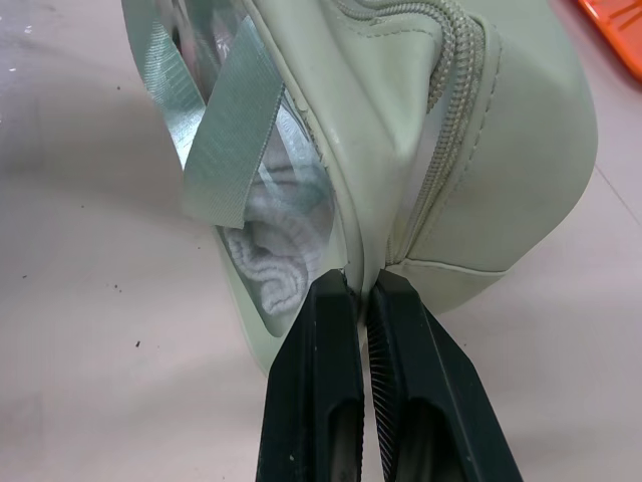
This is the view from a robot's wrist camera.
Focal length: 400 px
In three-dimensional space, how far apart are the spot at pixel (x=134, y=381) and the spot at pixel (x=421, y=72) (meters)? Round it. About 0.19 m.
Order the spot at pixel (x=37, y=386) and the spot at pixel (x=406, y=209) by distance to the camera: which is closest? It's the spot at pixel (x=406, y=209).
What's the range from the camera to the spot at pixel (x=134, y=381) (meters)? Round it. I'd estimate 0.19 m.
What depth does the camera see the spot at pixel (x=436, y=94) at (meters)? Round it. 0.08 m from the camera.
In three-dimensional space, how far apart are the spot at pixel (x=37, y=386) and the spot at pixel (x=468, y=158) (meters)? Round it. Close to 0.21 m.
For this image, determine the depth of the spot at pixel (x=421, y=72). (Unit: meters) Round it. 0.08 m.
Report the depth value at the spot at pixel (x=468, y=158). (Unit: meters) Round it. About 0.09 m from the camera.
